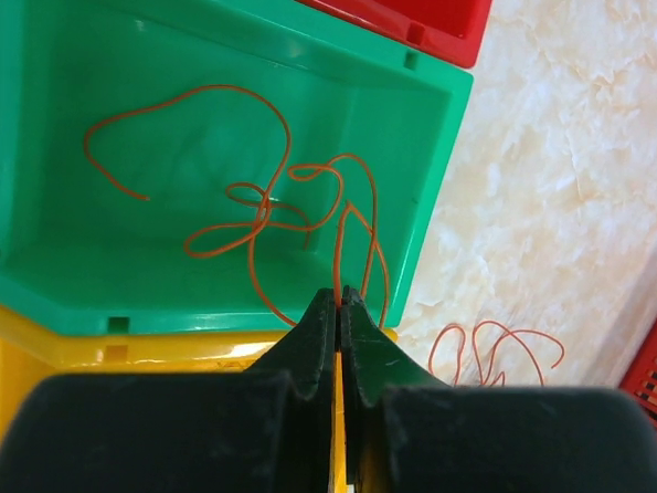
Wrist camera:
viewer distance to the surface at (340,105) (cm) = 23.9
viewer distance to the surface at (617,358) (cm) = 52.0
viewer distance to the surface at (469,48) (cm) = 17.6
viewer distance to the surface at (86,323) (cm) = 14.0
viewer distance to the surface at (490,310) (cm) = 36.8
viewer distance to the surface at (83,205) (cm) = 19.7
